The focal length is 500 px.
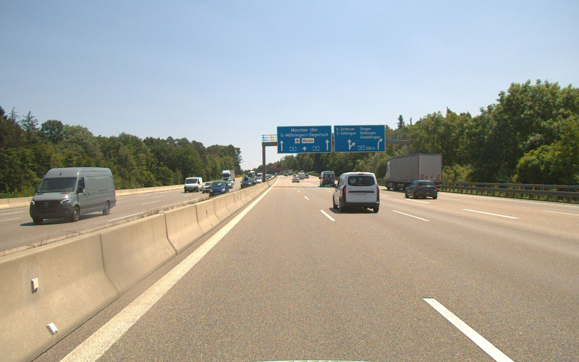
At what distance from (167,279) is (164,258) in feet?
4.45

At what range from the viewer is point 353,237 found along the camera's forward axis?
42.4ft

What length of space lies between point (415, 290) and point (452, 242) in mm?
5638

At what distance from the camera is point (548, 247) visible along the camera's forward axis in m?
11.2

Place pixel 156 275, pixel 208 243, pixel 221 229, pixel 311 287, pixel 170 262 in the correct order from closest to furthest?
pixel 311 287
pixel 156 275
pixel 170 262
pixel 208 243
pixel 221 229

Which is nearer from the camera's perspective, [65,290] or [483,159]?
[65,290]

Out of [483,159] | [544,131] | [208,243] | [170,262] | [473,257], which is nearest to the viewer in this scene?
[170,262]

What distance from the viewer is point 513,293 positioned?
6.69 metres

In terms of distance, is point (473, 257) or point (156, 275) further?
point (473, 257)

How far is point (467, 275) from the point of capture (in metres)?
7.81

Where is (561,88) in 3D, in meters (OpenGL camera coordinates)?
(32.64, 10.52, -59.17)

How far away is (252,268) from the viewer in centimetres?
837

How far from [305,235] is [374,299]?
7086mm

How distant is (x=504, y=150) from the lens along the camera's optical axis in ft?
193

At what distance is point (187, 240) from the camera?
10.9m

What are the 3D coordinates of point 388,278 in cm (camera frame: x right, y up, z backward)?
(152, -142, -761)

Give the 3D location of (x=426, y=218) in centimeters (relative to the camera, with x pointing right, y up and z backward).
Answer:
(519, -137, -1878)

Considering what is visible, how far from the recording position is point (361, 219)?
61.4 feet

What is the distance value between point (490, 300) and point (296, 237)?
6903mm

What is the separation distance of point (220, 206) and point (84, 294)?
12554 millimetres

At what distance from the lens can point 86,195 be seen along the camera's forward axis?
25466mm

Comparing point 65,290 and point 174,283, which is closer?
point 65,290

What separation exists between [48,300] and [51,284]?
17 centimetres
